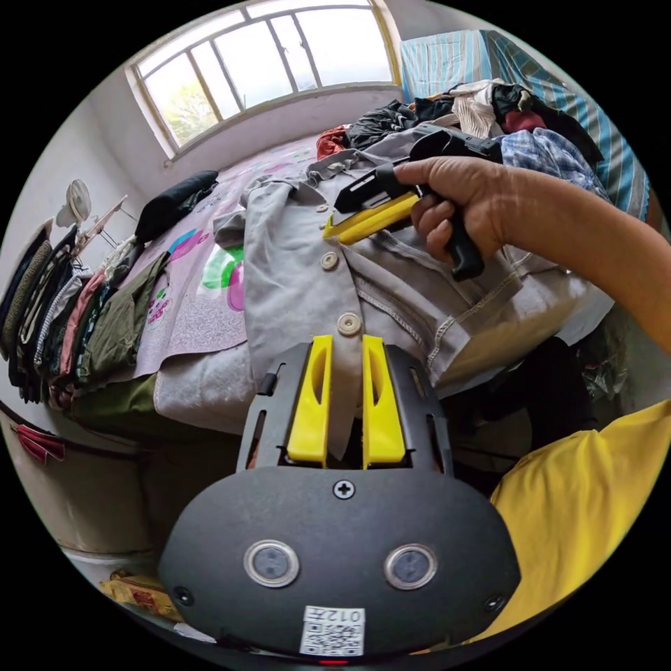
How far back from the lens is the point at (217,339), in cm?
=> Close to 24.2cm.
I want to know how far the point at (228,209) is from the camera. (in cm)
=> The camera is 51.4cm from the point at (228,209).
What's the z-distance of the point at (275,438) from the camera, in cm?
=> Estimated at 6.6cm.
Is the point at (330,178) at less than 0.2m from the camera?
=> No
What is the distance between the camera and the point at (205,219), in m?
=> Roughly 0.549m.
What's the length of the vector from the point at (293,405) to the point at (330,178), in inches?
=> That's roughly 24.4in.
